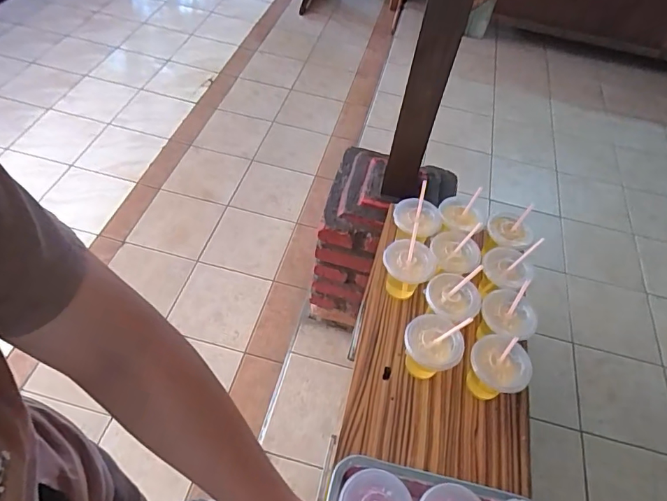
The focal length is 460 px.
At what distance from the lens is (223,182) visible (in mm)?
1963

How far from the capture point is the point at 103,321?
0.34m

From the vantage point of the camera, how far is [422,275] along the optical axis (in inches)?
31.33

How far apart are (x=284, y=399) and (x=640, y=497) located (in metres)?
1.00

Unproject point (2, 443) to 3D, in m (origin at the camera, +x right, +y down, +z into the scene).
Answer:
(-0.219, 0.128, 0.304)

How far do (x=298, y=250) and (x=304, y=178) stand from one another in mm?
382

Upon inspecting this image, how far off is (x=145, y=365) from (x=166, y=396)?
36 mm

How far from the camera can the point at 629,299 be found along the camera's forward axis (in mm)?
1659

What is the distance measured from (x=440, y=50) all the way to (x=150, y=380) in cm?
77.4

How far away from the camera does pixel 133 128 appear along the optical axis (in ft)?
6.87

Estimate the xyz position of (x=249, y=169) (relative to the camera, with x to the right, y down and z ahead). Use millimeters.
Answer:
(-369, -356, 2032)

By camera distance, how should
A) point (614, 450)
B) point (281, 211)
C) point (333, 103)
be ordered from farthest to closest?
point (333, 103) → point (281, 211) → point (614, 450)

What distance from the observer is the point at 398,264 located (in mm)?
803

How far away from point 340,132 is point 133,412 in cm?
202.0

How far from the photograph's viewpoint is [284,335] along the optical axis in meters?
1.55

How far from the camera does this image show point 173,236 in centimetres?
179.7

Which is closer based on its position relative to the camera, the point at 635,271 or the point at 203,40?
the point at 635,271

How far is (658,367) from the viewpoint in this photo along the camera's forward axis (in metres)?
1.48

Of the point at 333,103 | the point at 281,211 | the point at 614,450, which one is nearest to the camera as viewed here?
the point at 614,450

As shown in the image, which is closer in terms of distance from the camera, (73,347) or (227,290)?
(73,347)

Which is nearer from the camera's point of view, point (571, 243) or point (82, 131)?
point (571, 243)

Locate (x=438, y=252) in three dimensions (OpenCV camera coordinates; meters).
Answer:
(0.190, 0.003, 0.839)

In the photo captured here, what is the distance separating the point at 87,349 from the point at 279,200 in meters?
1.65
